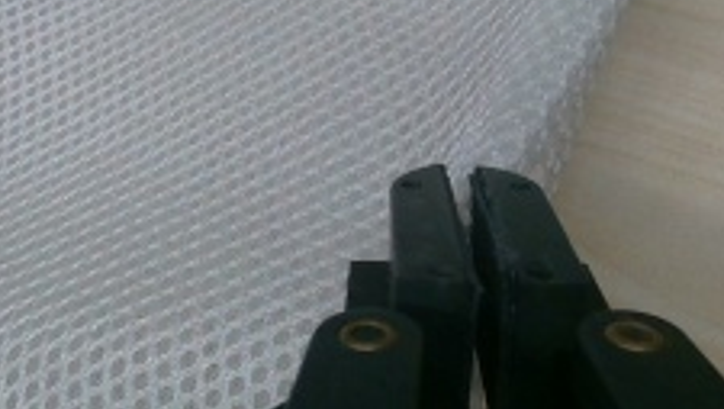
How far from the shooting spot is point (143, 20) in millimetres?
166

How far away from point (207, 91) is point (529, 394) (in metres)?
0.105

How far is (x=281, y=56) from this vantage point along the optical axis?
15.3cm

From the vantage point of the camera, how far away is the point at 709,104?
15.3cm

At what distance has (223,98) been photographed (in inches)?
6.00

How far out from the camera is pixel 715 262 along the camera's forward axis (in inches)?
5.76

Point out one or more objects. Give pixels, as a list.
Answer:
- mesh [117, 85]

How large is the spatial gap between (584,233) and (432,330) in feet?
0.284

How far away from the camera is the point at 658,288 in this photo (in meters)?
0.147

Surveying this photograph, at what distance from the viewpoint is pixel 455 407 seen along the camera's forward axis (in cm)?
7.7

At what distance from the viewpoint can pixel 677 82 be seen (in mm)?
156

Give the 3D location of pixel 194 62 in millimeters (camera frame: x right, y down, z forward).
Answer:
(-38, -32, 160)

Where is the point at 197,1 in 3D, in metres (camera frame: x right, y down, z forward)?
(-0.038, -0.048, 0.164)
